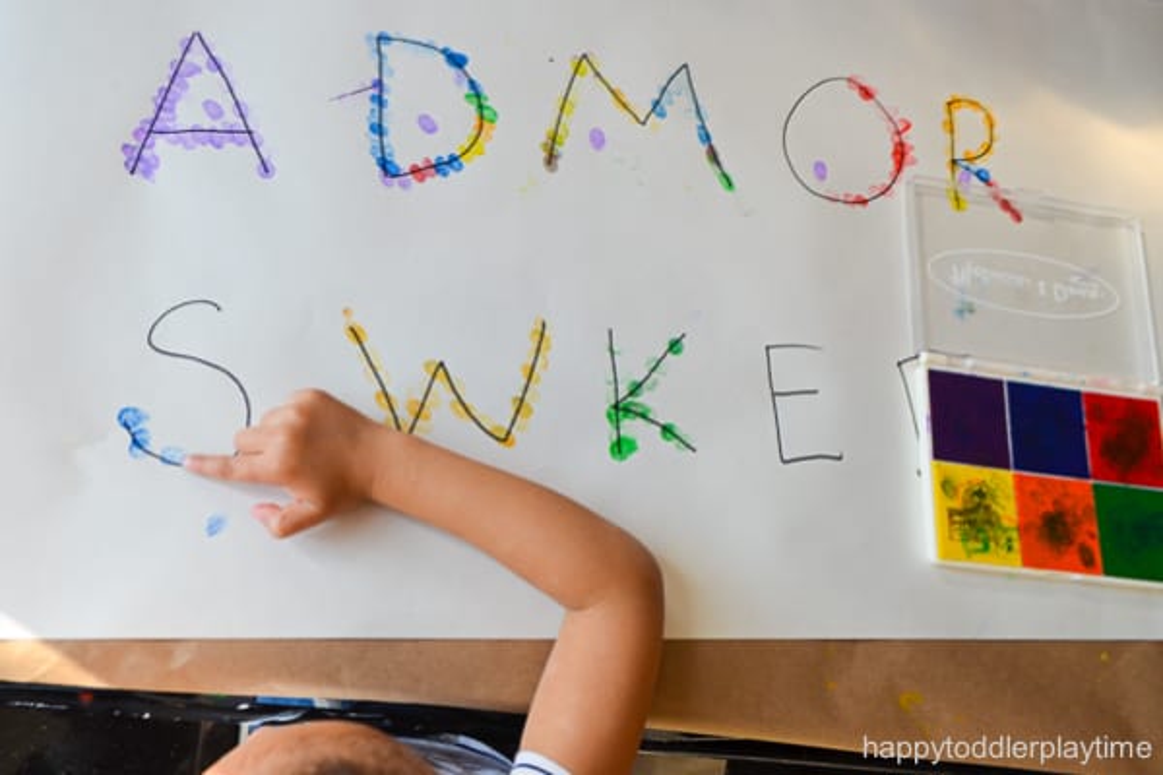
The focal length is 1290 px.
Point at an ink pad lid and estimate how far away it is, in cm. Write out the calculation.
Position in the image: (1030, 283)
Opposite edges: (908, 235), (1154, 332)
Span in the image = √((1154 - 908)² + (332 - 235)²) = 264 px
True span ≈ 16.5 cm
Depth = focal length · true span / span in the image = 1290 · 16.5 / 264 = 80.6 cm
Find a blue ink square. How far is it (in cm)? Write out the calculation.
Position in the image: (1047, 431)
Opposite edges: (1024, 382), (1070, 475)
Span in the image = √((1070 - 1024)² + (475 - 382)²) = 104 px
True span ≈ 6.2 cm
Depth = focal length · true span / span in the image = 1290 · 6.2 / 104 = 76.9 cm
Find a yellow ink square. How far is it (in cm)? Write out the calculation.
Position in the image: (975, 514)
Opposite edges: (950, 464), (1001, 564)
Span in the image = √((1001 - 950)² + (564 - 464)²) = 112 px
True span ≈ 6.5 cm
Depth = focal length · true span / span in the image = 1290 · 6.5 / 112 = 74.9 cm
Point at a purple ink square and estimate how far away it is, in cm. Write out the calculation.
Position in the image: (968, 419)
Opposite edges: (946, 372), (993, 467)
Span in the image = √((993 - 946)² + (467 - 372)²) = 106 px
True span ≈ 6.2 cm
Depth = focal length · true span / span in the image = 1290 · 6.2 / 106 = 75.5 cm
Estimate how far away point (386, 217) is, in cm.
70.2
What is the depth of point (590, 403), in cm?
70.5
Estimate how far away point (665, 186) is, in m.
0.75
